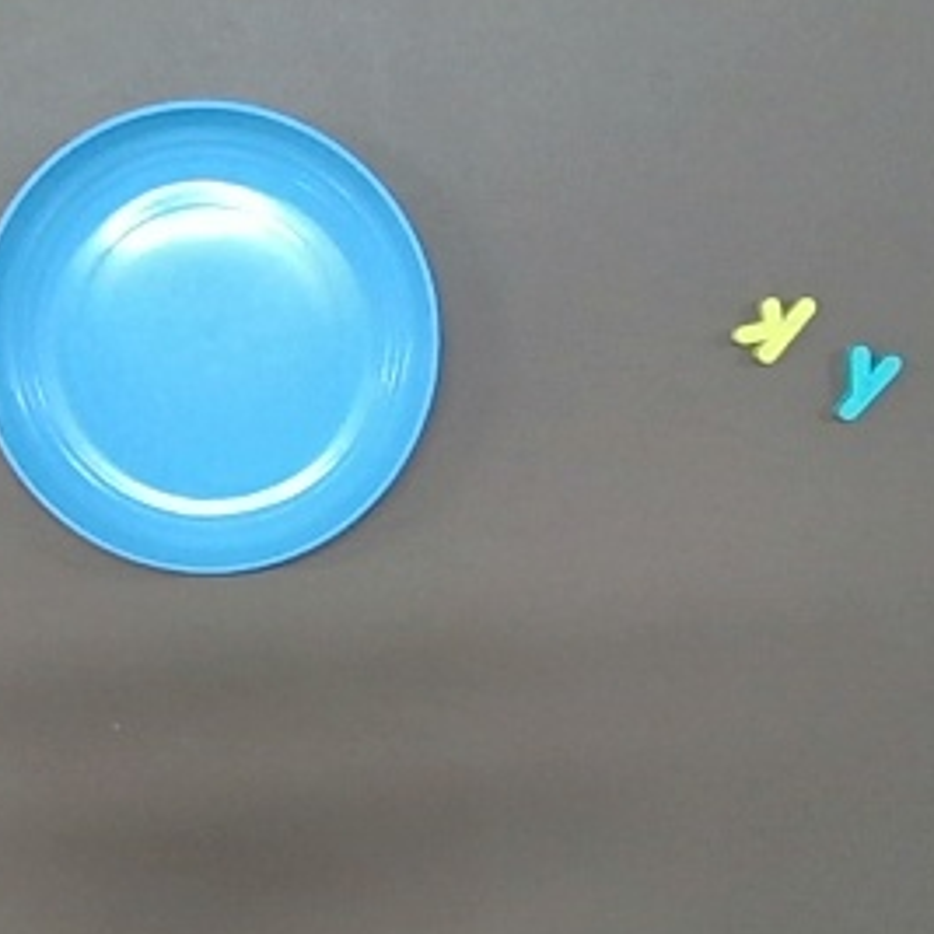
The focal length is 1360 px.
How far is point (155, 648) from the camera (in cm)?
62.6
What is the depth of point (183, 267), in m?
0.583
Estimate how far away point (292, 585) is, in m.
0.621
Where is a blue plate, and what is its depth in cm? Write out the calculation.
Location: (208, 341)
Endpoints: (206, 103), (206, 575)
Size in pixels = 575 - 103 = 472 px
Physical size ≈ 19.8 cm
Depth = focal length × physical size / size in pixels = 1360 × 19.8 / 472 = 57.1 cm
